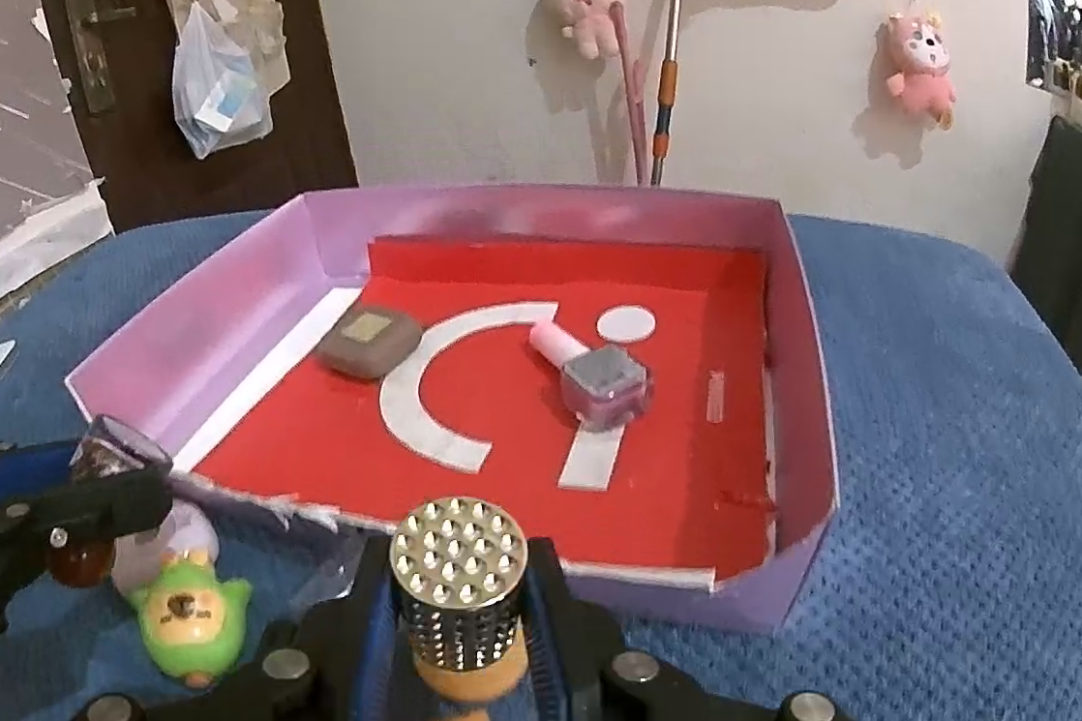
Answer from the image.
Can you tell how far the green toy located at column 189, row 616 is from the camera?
0.179 metres
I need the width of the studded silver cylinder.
0.021 metres
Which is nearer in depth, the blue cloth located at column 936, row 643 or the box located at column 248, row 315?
the blue cloth
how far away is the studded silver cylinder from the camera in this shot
0.104 metres
